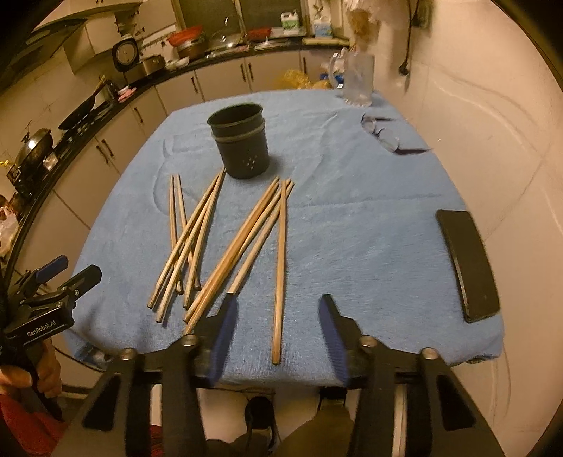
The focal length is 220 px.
<question>In this image, is the spot at (314, 72) over 81 cm away from the camera? Answer yes or no.</question>
<answer>yes</answer>
<question>In this image, is the spot at (262, 83) over 200 cm away from the camera? Answer yes or no.</question>
<answer>no</answer>
<question>In this image, is the spot at (340, 199) over 69 cm away from the camera? Answer yes or no.</question>
<answer>no</answer>
<question>In this image, is the spot at (453, 196) over 60 cm away from the camera? Answer yes or no.</question>
<answer>no</answer>
<question>In this image, is the spot at (152, 154) over 30 cm away from the camera? Answer yes or no.</question>
<answer>yes</answer>
<question>In this image, is the spot at (145, 186) over 90 cm away from the camera? Answer yes or no.</question>
<answer>no</answer>
<question>How far does the camera sit from the spot at (279, 282) in centimetres? Leave out the unit.</question>
<answer>21.8</answer>
<question>how far the spot at (279, 282) from the spot at (340, 199)
Measure in centimetres. Leave out the unit.</question>
<answer>14.6</answer>
